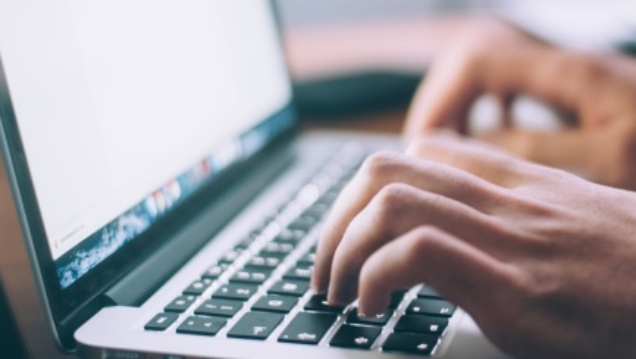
The laptop hinge at (197, 230) — depth? Roughly is fine.
~69 centimetres
Depth of the point at (74, 306) from the viewer? Roughly is fine.
~60 centimetres
The point at (87, 118) to the point at (107, 214), how far? Roughly is fine.
~5 centimetres
Judging from the image, how far is the point at (74, 306) from the laptop hinge at (197, 230)? Roughly is fine.
~10 centimetres
distance from camera to the point at (357, 91)? Roughly is fine.
~100 centimetres
